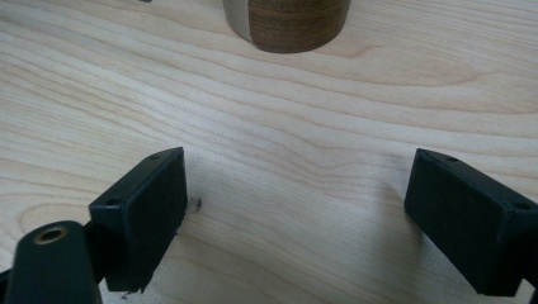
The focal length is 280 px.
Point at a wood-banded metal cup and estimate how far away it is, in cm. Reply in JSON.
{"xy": [286, 25], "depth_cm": 12.4}
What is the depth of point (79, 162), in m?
0.112
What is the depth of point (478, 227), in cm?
6.4
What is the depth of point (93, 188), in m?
0.106
